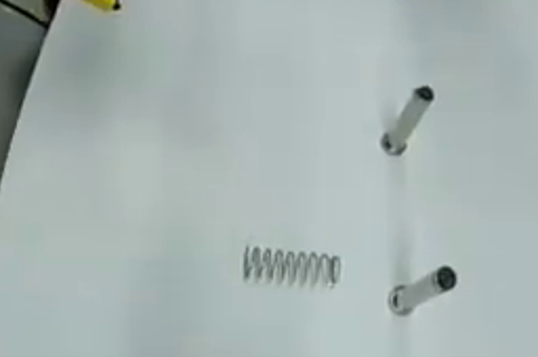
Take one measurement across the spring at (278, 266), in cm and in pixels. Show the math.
Physical size ≈ 5.4 cm
Edge pixels: (242, 263), (338, 271)
Apparent size = sqrt((338 - 242)^2 + (271 - 263)^2) = 96 px
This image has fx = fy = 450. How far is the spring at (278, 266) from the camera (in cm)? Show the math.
Distance = focal length * physical size / apparent size = 450 * 5.4 / 96 = 25.3 cm
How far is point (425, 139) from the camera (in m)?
0.265
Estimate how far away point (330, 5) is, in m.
0.306
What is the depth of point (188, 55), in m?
0.293
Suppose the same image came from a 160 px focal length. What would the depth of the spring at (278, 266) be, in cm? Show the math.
Distance = focal length * physical size / apparent size = 160 * 5.4 / 96 = 9.0 cm
